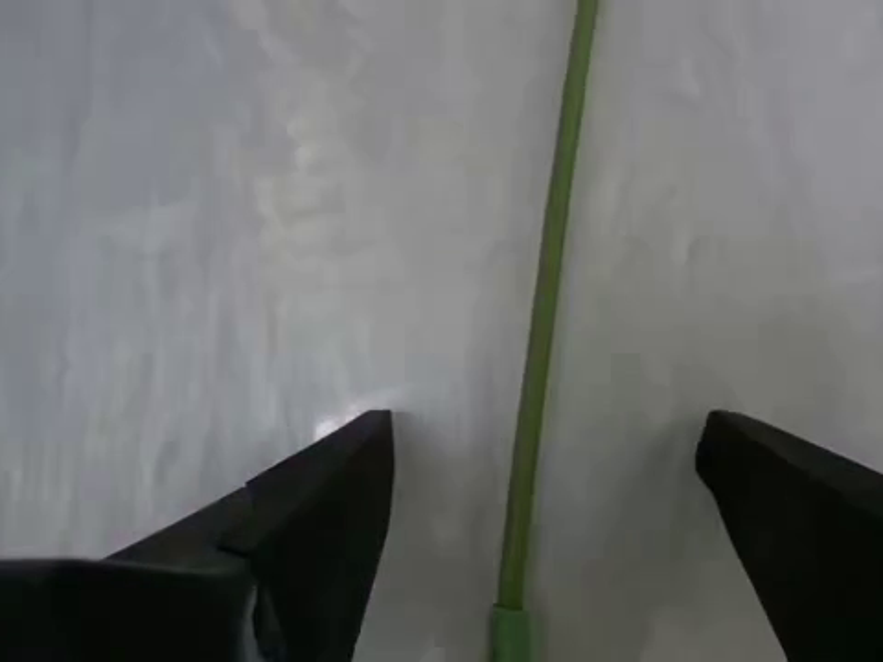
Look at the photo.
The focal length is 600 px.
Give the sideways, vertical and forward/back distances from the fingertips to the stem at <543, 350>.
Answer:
Move 0.2 cm left, 1.5 cm up and 0.6 cm forward.
